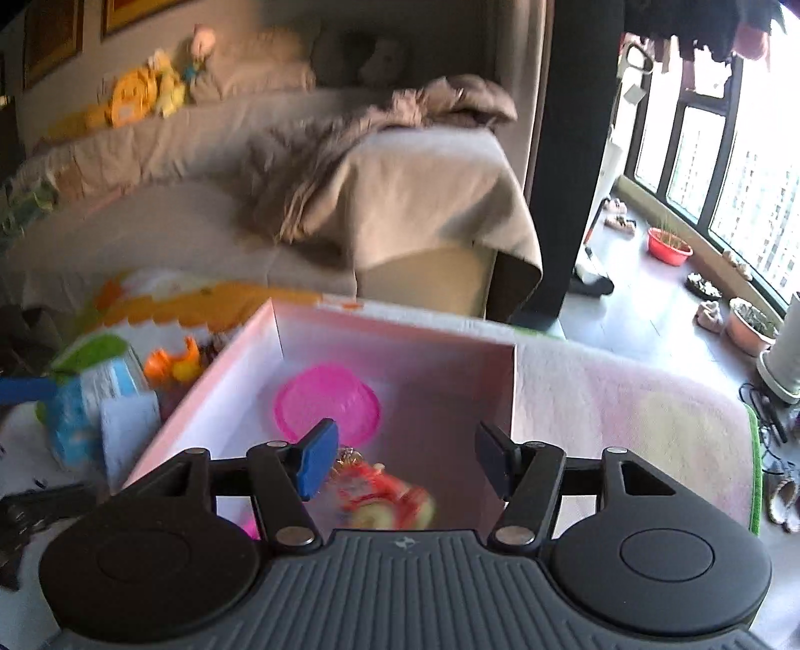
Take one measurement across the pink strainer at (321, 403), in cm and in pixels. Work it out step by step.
True span ≈ 8.2 cm
Edge pixels: (274, 398), (381, 410)
Span in the image = sqrt((381 - 274)^2 + (410 - 398)^2) = 108 px
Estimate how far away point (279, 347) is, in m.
0.299
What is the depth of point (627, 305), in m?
1.465
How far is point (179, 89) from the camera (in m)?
0.938
